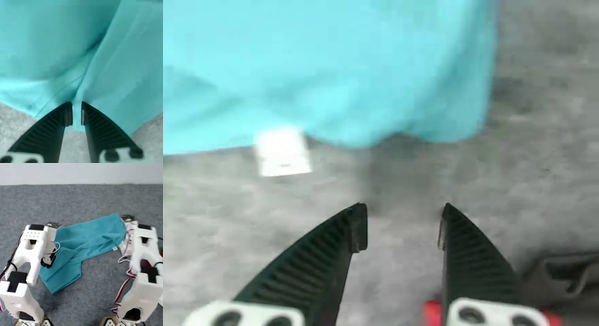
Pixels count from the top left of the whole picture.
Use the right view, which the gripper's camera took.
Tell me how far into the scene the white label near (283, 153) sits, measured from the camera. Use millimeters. It's roughly 113 millimeters from the lens.
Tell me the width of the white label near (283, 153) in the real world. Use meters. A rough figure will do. About 0.02 meters, judging by the image.
